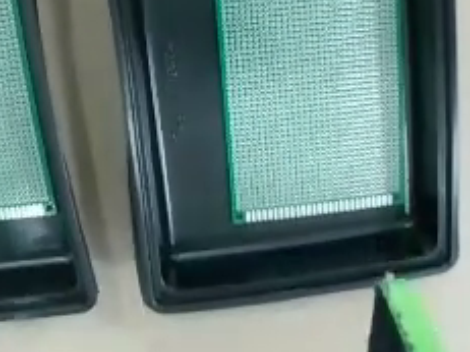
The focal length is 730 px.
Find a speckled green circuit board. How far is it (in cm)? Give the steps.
Location: (310, 86)
Edges: (221, 89), (406, 75)
Size in the image = sqrt((406 - 221)^2 + (89 - 75)^2) = 186 px
Real size ≈ 8.3 cm
Distance from the camera = focal length * real size / size in the image = 730 * 8.3 / 186 = 32.6 cm
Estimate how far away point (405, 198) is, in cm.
32.6
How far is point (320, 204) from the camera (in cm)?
32.7
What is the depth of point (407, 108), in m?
0.315
